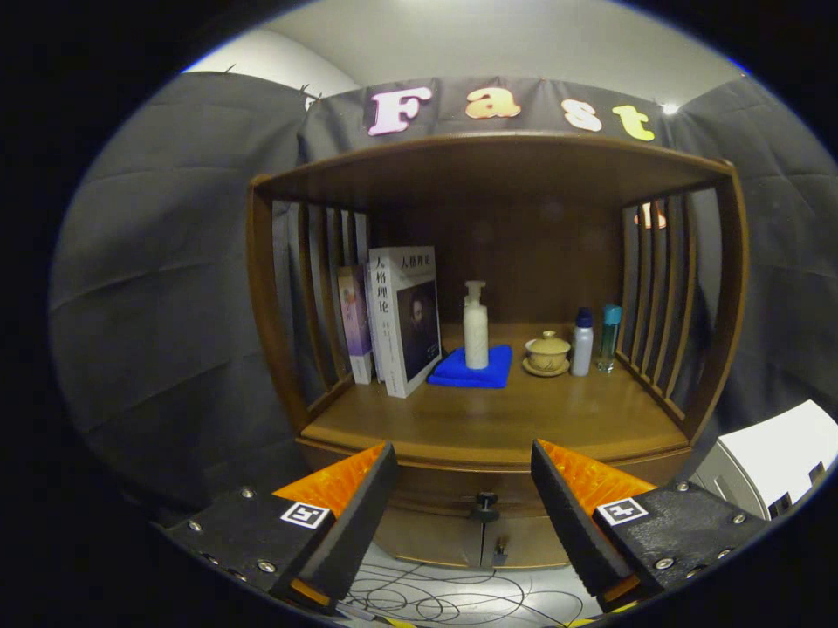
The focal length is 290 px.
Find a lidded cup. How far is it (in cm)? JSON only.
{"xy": [547, 353], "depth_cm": 46.7}
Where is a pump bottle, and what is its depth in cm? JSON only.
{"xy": [476, 324], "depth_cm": 50.3}
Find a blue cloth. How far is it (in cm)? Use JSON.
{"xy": [490, 377], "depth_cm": 46.6}
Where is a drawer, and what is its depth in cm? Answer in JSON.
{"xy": [452, 493], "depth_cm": 29.5}
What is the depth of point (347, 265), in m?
0.49
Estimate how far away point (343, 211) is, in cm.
47.1
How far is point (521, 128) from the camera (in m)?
0.98
